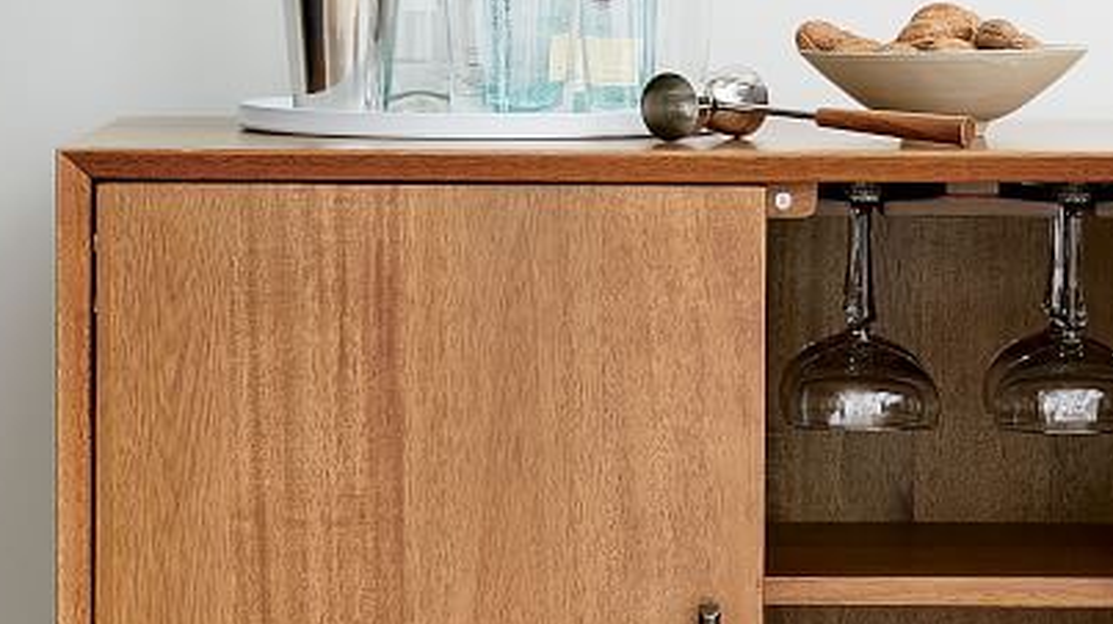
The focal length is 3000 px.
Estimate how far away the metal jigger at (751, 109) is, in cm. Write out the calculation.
Edges: (640, 115), (975, 122)
True size ≈ 24.8 cm
Apparent size = √((975 − 640)² + (122 − 115)²) = 335 px
Distance = focal length × true size ÷ apparent size = 3000 × 24.8 ÷ 335 = 222.1 cm
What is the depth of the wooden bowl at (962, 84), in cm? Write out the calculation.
Edges: (805, 59), (1085, 52)
True size ≈ 21.2 cm
Apparent size = √((1085 − 805)² + (59 − 52)²) = 280 px
Distance = focal length × true size ÷ apparent size = 3000 × 21.2 ÷ 280 = 227.1 cm
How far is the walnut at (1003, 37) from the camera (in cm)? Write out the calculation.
Edges: (972, 40), (1043, 45)
True size ≈ 5.4 cm
Apparent size = √((1043 − 972)² + (45 − 40)²) = 71 px
Distance = focal length × true size ÷ apparent size = 3000 × 5.4 ÷ 71 = 228.2 cm
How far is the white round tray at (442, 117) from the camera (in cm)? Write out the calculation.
Edges: (239, 117), (645, 128)
True size ≈ 29.1 cm
Apparent size = √((645 − 239)² + (128 − 117)²) = 406 px
Distance = focal length × true size ÷ apparent size = 3000 × 29.1 ÷ 406 = 215.0 cm
